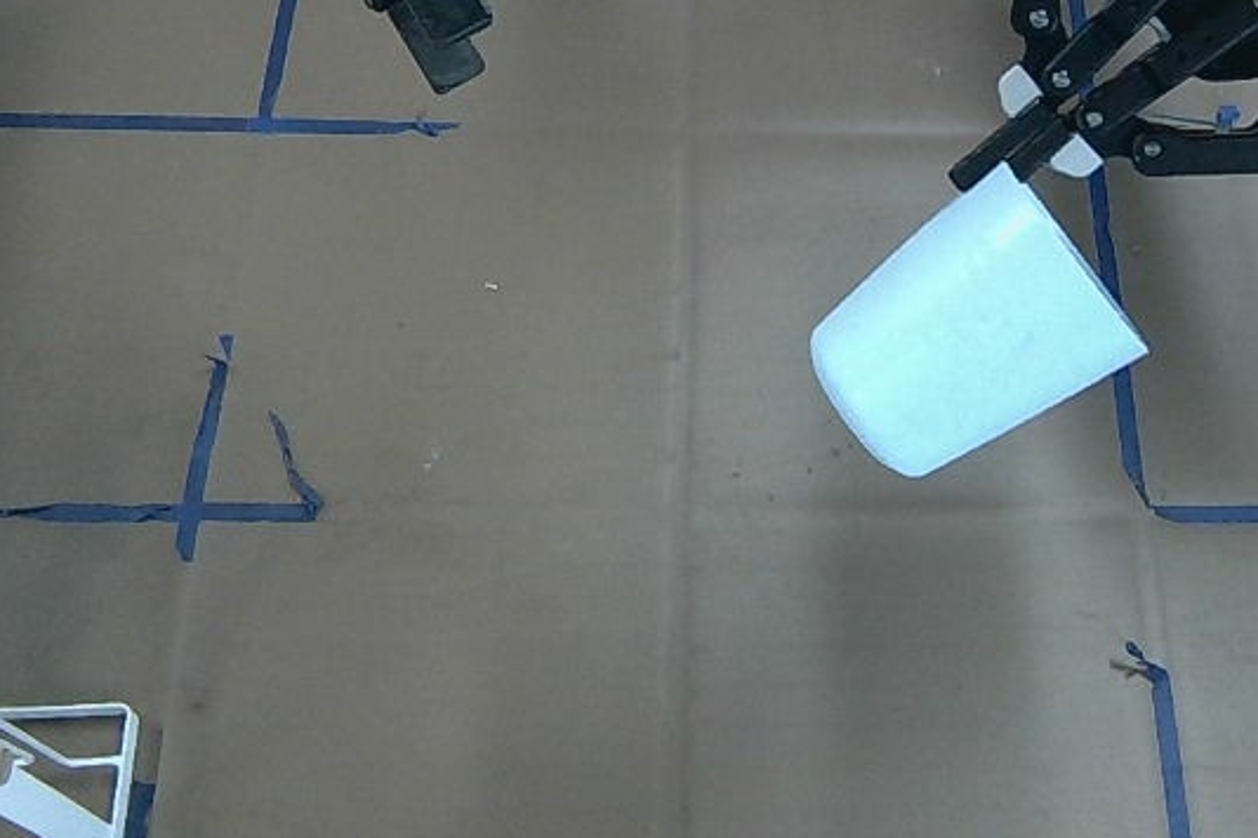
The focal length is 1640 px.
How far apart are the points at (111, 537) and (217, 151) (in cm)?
23.5
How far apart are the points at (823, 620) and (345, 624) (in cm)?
23.8
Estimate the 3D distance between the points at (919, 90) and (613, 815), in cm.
45.7
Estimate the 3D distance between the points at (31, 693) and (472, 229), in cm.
32.4
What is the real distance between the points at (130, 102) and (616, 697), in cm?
45.9
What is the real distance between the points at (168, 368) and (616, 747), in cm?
31.7
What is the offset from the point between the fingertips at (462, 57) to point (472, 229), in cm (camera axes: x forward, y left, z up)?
34.2, 6.8, -5.3
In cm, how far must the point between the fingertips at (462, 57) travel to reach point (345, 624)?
35.5
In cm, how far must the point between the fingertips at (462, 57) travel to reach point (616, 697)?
35.7
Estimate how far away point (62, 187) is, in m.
0.936
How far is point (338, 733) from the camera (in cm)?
78.9
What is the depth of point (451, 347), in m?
0.897
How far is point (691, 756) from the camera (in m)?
0.791
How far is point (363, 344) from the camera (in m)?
0.894
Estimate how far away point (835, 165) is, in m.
0.964
